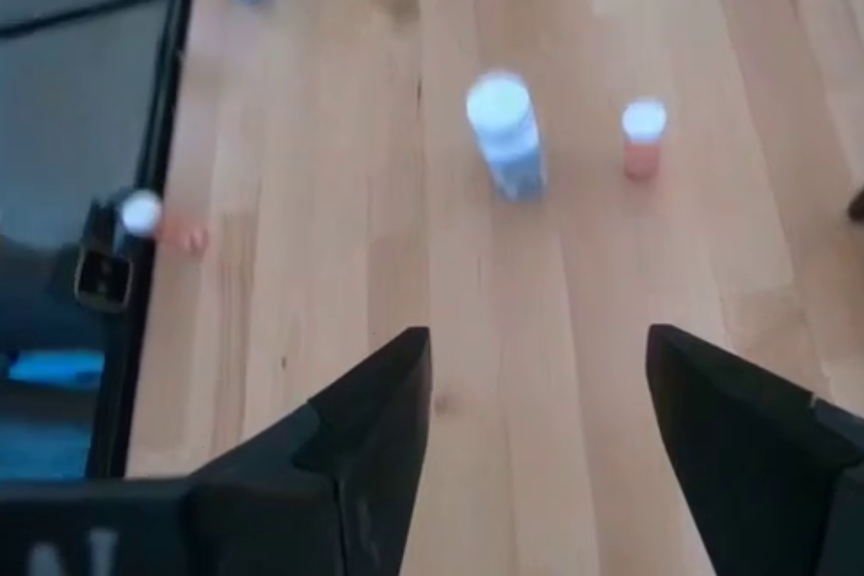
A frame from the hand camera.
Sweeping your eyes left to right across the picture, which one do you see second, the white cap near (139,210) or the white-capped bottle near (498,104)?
The white-capped bottle.

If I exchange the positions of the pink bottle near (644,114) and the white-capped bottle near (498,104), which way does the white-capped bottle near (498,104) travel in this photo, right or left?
Right.

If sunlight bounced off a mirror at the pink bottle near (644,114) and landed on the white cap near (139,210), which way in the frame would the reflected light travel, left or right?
Left.

